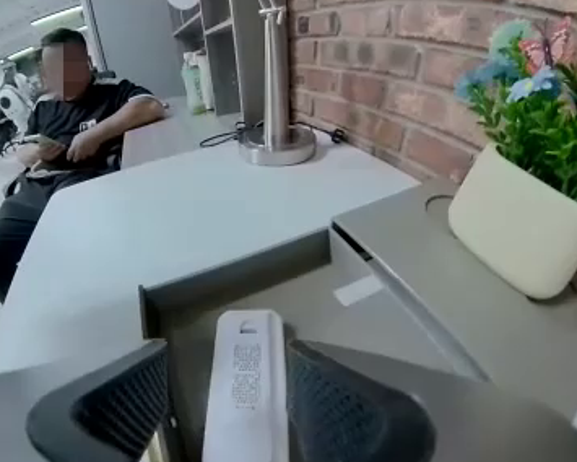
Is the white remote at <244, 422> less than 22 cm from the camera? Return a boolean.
True
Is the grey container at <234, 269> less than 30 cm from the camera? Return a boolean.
True
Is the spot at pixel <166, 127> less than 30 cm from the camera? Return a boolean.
False
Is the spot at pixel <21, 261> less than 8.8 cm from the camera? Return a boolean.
False
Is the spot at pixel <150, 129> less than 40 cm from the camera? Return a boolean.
False
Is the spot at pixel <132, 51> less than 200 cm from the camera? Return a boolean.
True
